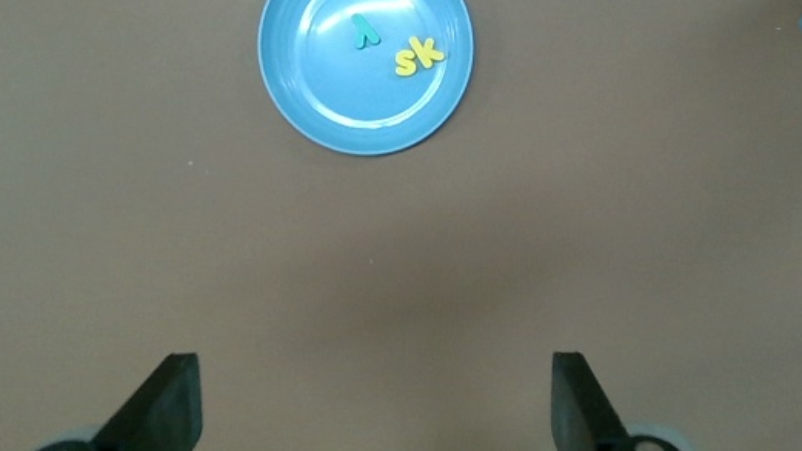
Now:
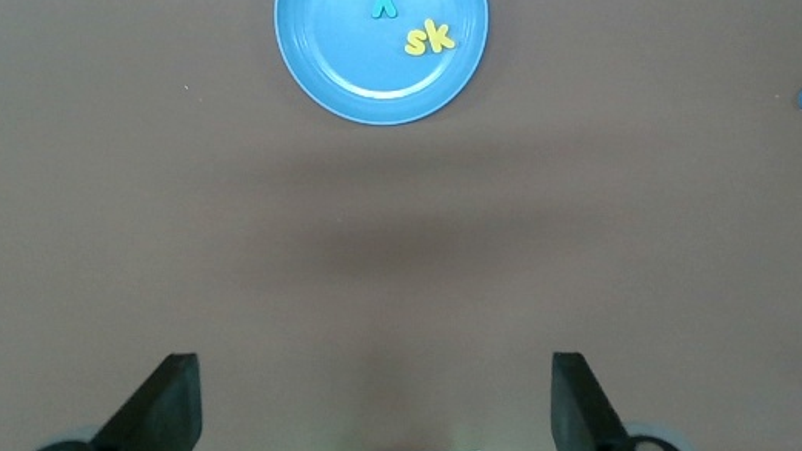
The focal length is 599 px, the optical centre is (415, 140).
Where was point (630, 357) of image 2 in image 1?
[707, 335]
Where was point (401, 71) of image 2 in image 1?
[397, 95]
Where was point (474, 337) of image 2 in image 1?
[539, 352]
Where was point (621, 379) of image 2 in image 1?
[703, 361]
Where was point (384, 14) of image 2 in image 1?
[367, 43]
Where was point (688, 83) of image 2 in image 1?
[686, 38]
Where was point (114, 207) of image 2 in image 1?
[142, 301]
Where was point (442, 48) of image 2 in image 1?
[432, 62]
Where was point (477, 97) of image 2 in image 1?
[480, 102]
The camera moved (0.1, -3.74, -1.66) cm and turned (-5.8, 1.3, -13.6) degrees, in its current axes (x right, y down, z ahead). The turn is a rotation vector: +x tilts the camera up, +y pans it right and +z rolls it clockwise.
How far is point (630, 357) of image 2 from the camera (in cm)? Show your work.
Same point in image 1: (707, 335)
Lens distortion: small
Without the rotation = (707, 335) rotated by (5.8, -1.3, 13.6) degrees = (637, 327)
Shift in y = 327 - 357 = -30 px
Pixels from centre = 327 - 140 = 187 px
Depth = (focal length * move down - pixels from centre * move ahead) / shift = (599 * (-3.74) - 187 * (-1.66)) / (-30) = (-2240.26 - (-310.42)) / (-30) = -1929.84 / (-30) = 64.3 cm
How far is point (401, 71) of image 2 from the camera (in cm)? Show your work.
Same point in image 1: (397, 95)
Lens distortion: small
Without the rotation = (397, 95) rotated by (5.8, -1.3, 13.6) degrees = (402, 29)
Shift in y = 29 - 71 = -42 px
Pixels from centre = 29 - 140 = -111 px
Depth = (focal length * move down - pixels from centre * move ahead) / shift = (599 * (-3.74) - (-111) * (-1.66)) / (-42) = (-2240.26 - 184.26) / (-42) = -2424.52 / (-42) = 57.7 cm
